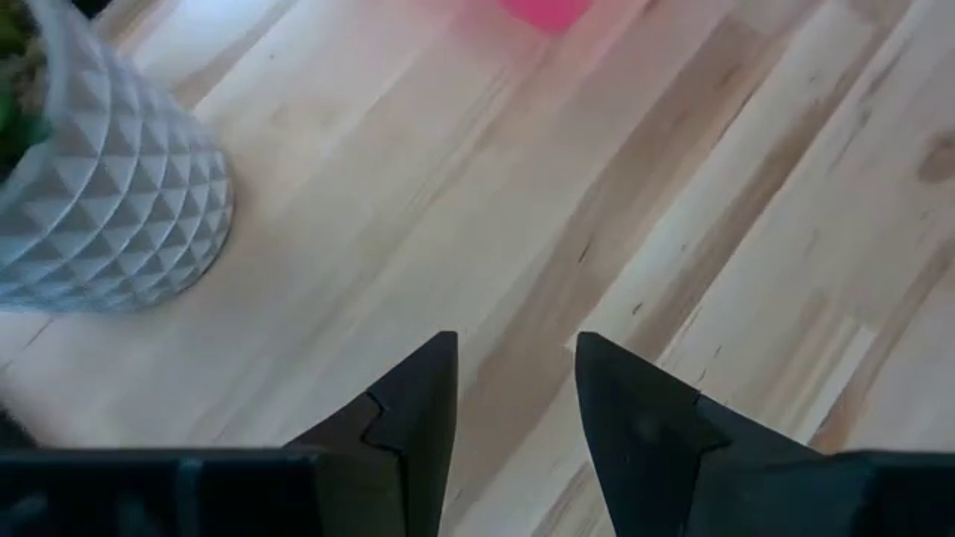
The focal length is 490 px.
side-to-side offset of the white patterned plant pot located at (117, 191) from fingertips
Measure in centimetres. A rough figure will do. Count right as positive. -16
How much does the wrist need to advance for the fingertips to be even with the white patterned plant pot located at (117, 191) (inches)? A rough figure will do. 4
